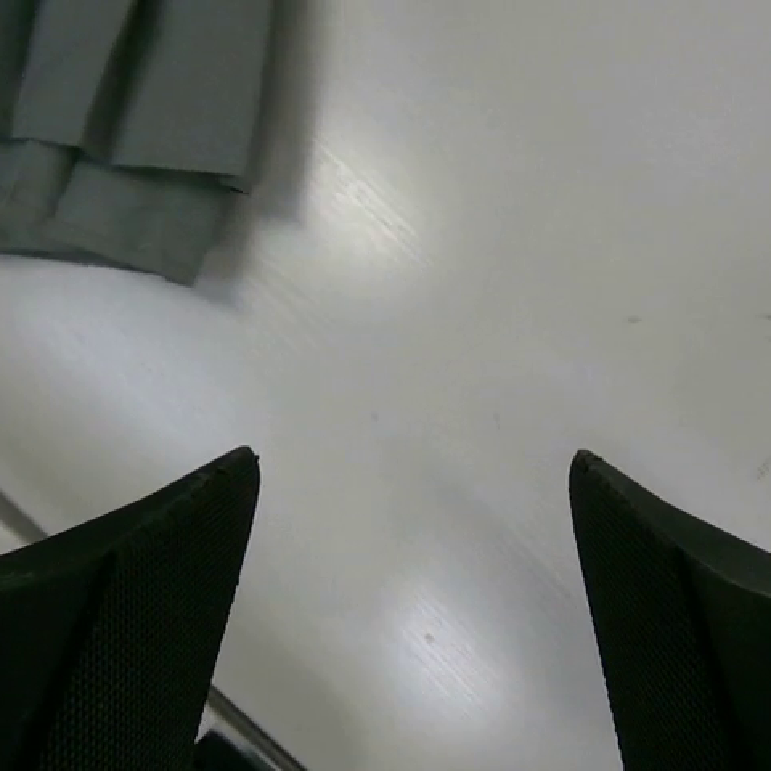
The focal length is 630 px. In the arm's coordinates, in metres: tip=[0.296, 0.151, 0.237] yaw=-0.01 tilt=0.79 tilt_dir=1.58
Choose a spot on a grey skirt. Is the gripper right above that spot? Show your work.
Grey skirt: at (81, 129)
Spot straight below the gripper: (437, 384)
Gap right in the picture ≈ -0.164 m
Gap up in the picture ≈ 0.125 m
Picture right, in the arm's axes = (cos(yaw), sin(yaw)) = (cos(-0.01), sin(-0.01)) = (1.000, -0.010)
Picture up, in the arm's axes = (-sin(yaw), cos(yaw)) = (0.010, 1.000)
Move = gap right × picture right + gap up × picture up = -0.164 × (1.000, -0.010) + 0.125 × (0.010, 1.000) = (-0.163, 0.127) m
Target = tip + move = (0.296, 0.151) + (-0.163, 0.127) = (0.133, 0.278) m
Length of the move = √((-0.163)² + 0.127²) = 0.207 m
Lined up (within 0.02 m)? 0.207 ≥ 0.02, so no
